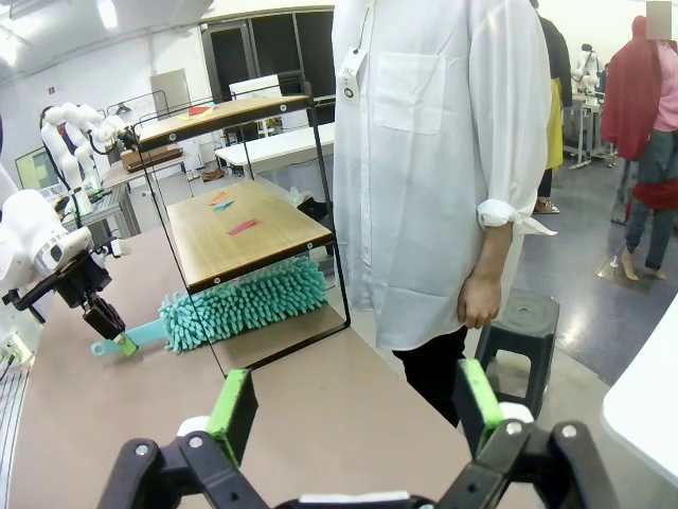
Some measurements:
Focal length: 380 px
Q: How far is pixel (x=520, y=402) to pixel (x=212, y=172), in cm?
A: Around 502.6 cm.
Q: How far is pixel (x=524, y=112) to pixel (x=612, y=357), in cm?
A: Around 139.9 cm.
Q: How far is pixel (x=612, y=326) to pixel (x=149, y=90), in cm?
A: Around 645.6 cm.
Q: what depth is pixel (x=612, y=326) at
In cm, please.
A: Around 148.1 cm.
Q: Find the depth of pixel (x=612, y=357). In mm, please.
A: Around 1324 mm.
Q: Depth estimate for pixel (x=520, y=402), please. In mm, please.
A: Around 1193 mm.
